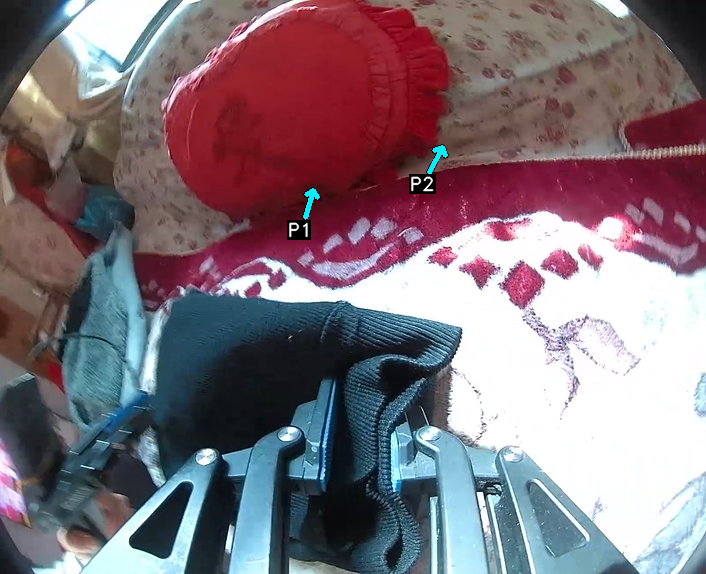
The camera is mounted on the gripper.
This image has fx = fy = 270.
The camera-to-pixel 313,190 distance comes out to 313 millimetres.
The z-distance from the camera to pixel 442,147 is 286 millimetres.
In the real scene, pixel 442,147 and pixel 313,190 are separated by 173 millimetres, point to point.
